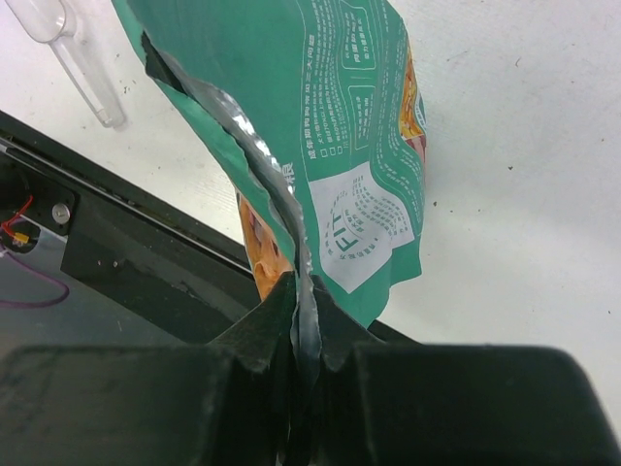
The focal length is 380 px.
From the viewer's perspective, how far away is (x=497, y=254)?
1.359 feet

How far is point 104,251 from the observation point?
0.54m

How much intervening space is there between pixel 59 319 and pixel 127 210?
0.731 ft

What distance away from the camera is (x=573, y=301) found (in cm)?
40.4

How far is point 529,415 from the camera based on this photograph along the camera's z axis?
1.17 inches

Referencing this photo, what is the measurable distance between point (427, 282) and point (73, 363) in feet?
1.44

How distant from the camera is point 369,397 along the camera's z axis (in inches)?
1.37

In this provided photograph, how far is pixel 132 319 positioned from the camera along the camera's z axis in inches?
21.66

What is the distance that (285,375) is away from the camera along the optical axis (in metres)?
0.09

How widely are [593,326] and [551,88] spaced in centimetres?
25.3

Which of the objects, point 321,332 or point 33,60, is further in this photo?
point 33,60

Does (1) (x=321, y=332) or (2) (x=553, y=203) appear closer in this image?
(1) (x=321, y=332)

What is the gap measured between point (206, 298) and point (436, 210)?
0.31m

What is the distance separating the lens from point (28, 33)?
1.580ft

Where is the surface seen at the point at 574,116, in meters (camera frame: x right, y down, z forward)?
(0.262, -0.114, 0.371)

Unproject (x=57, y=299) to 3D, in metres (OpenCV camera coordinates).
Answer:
(-0.383, 0.103, 0.577)

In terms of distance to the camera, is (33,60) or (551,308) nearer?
(551,308)
